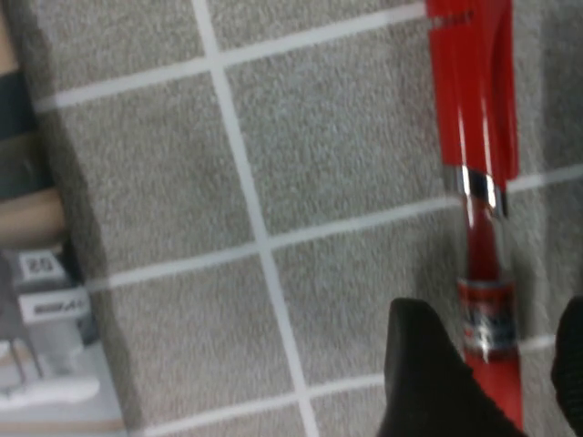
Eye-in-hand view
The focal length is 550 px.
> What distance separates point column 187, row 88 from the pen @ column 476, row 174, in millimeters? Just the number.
62
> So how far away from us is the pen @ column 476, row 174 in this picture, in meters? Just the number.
0.111
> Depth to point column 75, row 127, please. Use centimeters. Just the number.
11.8
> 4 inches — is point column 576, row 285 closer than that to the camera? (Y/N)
N
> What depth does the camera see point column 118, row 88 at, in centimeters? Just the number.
11.6
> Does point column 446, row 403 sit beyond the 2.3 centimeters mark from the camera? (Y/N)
Y
